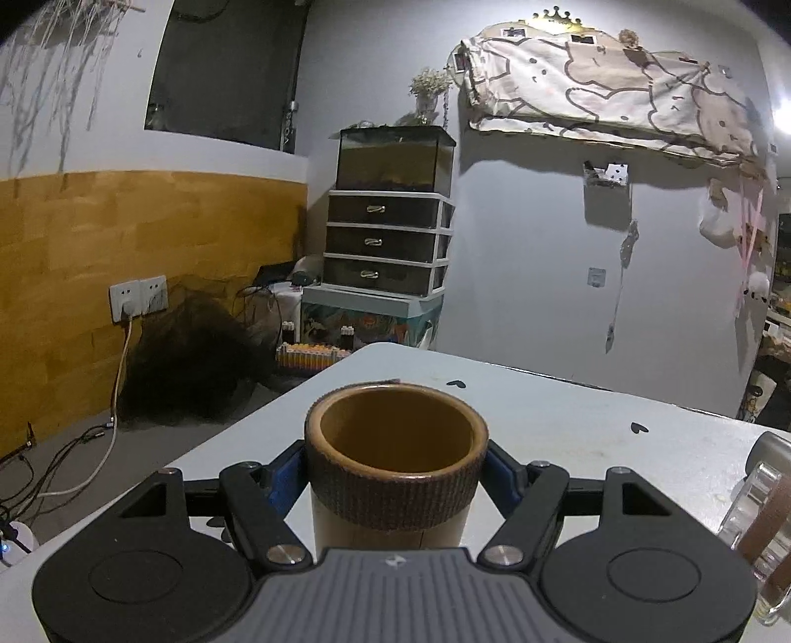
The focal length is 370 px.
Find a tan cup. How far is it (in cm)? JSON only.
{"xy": [374, 494], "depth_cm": 10.9}
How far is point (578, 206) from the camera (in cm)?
90.6
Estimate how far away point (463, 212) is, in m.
1.049
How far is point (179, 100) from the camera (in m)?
0.674
